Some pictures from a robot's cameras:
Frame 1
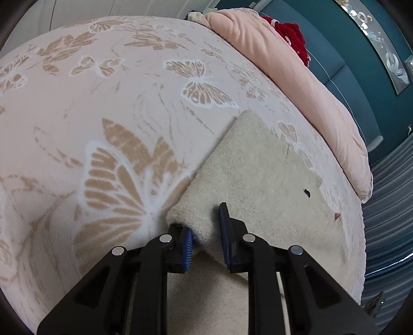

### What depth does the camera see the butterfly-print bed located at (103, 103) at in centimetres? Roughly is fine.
Looks like 15 cm.

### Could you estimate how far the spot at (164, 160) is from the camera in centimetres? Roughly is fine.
The camera is 17 cm from the spot at (164, 160).

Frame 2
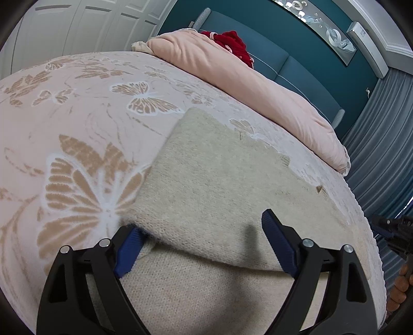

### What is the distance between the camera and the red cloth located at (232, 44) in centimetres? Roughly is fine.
The depth is 83 cm.

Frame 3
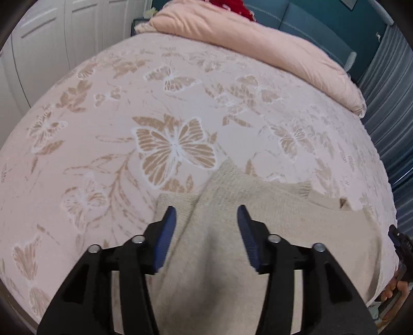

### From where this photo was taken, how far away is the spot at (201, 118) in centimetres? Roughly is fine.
The spot at (201, 118) sits about 27 cm away.

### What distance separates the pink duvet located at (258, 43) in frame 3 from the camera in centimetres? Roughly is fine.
I'd estimate 56 cm.

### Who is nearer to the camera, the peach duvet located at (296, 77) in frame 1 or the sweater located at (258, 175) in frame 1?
The closer one is the sweater.

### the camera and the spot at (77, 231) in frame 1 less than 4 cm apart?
No

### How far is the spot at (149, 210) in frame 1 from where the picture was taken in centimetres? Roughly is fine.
That's 14 cm.

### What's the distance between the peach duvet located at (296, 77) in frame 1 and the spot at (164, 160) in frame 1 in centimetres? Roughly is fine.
Close to 67 cm.

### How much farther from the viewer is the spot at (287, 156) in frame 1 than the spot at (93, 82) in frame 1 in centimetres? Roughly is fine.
Around 15 cm deeper.

